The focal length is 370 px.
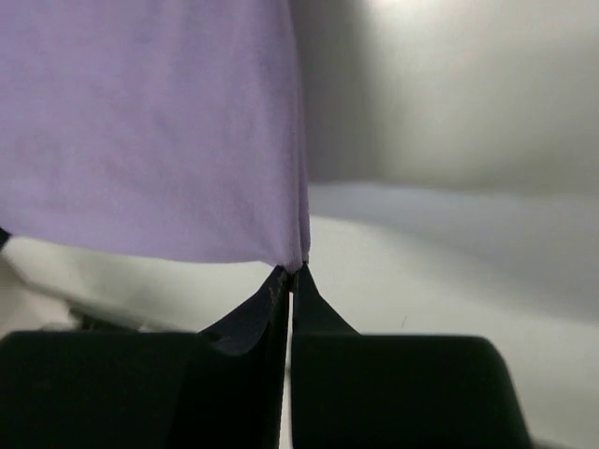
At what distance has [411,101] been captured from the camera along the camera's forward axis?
0.132 metres

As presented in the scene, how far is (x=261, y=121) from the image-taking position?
158mm

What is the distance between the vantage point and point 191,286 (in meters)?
0.307

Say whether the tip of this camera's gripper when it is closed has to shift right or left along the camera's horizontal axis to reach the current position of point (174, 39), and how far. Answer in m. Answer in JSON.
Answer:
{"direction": "left", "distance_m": 0.053}

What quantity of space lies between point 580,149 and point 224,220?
0.525 ft

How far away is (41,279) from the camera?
55.1 centimetres

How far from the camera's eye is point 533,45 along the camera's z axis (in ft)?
0.347

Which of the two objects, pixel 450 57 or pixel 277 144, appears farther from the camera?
pixel 277 144

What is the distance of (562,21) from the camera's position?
0.100 m

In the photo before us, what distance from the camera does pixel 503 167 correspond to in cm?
12.9

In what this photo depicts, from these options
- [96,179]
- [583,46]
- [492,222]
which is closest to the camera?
[583,46]

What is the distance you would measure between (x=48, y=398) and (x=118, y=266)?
37.4 cm

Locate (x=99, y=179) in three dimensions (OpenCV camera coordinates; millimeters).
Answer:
(-139, -28, 243)

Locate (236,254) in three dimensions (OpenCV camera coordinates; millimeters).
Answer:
(-41, 19, 209)

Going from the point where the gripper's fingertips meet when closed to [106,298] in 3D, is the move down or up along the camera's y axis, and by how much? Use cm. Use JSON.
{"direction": "down", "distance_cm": 7.5}

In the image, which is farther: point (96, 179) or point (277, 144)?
point (96, 179)

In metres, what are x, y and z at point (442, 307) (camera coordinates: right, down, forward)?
(0.066, 0.042, 0.181)

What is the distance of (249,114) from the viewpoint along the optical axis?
0.160 metres

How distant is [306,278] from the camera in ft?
0.409

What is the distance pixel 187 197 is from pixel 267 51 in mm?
102

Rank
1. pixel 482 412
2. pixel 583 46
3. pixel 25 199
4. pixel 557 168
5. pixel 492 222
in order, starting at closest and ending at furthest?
pixel 482 412 → pixel 583 46 → pixel 557 168 → pixel 492 222 → pixel 25 199

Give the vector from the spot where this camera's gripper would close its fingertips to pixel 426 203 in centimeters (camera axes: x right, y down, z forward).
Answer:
(5.5, -2.7, 0.4)

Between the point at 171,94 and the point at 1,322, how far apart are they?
0.699m

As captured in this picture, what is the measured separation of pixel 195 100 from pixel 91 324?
0.467 metres

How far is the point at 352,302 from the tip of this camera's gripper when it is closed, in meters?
0.076

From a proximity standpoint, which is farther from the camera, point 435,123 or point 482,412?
point 435,123

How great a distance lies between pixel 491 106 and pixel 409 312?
11.5cm
